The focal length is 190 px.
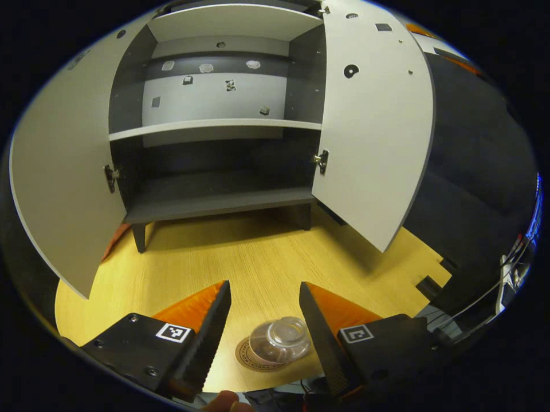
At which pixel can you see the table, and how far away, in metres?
[257,257], 0.361 metres

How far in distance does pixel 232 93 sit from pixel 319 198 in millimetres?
466

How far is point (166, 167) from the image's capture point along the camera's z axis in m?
0.48

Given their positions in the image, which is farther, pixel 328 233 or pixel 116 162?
pixel 328 233

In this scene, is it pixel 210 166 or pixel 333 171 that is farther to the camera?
pixel 210 166

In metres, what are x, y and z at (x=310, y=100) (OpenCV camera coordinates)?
(0.098, -0.316, 0.406)

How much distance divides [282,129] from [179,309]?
0.60 metres

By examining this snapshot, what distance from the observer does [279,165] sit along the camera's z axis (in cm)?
58.6

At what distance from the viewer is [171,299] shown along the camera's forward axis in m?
0.25

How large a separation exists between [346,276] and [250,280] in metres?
0.19

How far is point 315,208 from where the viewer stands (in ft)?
1.80

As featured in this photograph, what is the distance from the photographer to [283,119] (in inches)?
22.95

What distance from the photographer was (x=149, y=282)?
26.6cm

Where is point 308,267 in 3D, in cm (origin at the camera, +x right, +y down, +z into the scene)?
(6.8, 14.0, 34.5)

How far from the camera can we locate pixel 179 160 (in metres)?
0.49

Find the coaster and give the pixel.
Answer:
(251,360)

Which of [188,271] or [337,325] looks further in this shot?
[188,271]

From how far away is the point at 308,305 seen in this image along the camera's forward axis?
12.0cm

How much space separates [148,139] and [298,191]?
47.9 centimetres
